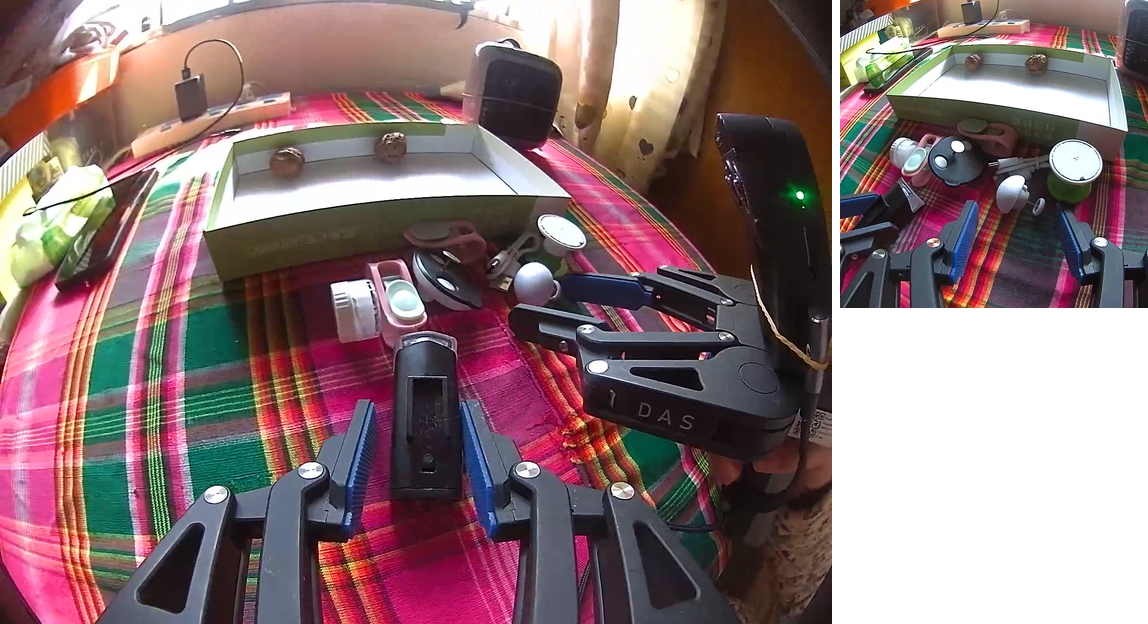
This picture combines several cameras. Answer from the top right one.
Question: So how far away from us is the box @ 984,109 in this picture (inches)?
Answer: approx. 6 in

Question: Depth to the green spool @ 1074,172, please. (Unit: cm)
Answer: approx. 11 cm

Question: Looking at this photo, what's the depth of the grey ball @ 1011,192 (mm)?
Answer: approx. 113 mm

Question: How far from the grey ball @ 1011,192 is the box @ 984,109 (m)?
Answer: approx. 0.07 m

